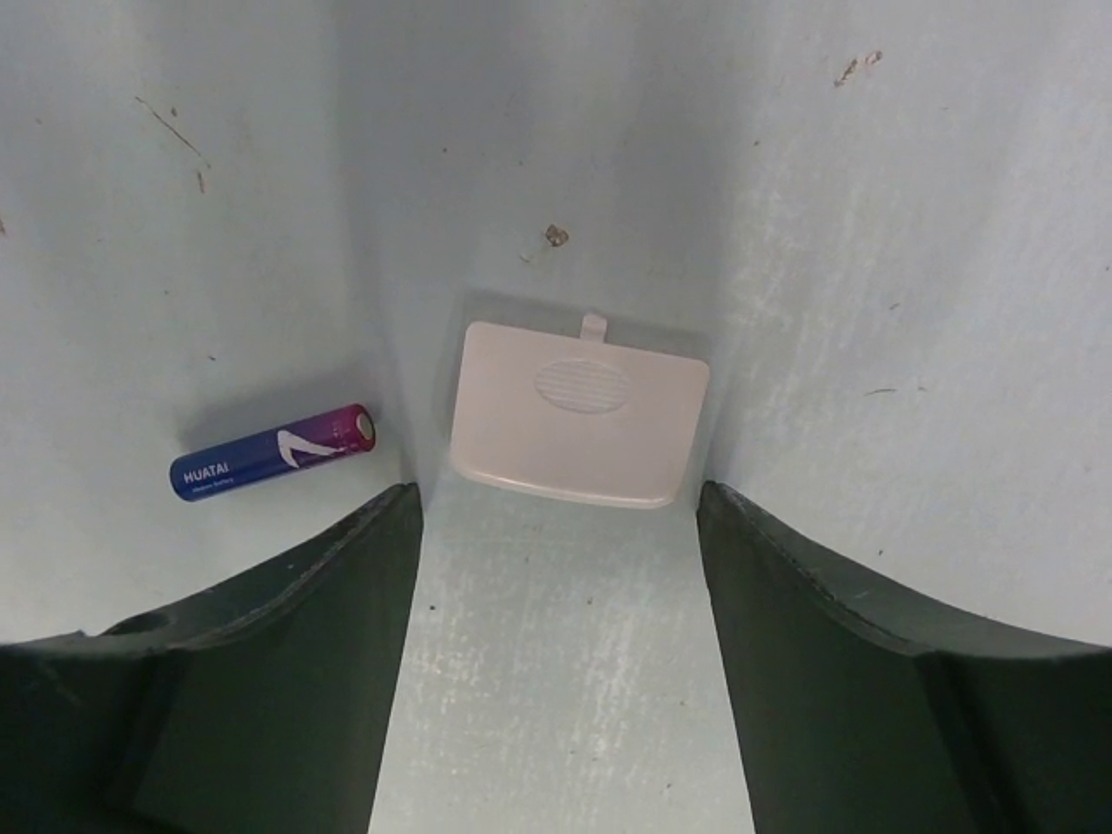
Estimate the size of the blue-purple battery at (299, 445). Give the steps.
Physical size ≈ 4.4 cm
Edges: (171, 482), (373, 424)
Size in the image = √((373 - 171)² + (482 - 424)²) = 210 px
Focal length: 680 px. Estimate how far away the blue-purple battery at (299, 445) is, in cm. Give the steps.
Depth = focal length × physical size / size in the image = 680 × 4.4 / 210 = 14.2 cm
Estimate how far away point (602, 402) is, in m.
0.138
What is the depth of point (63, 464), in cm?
15.0
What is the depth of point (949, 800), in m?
0.059
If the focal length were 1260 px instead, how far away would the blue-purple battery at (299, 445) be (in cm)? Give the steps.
Depth = focal length × physical size / size in the image = 1260 × 4.4 / 210 = 26.4 cm
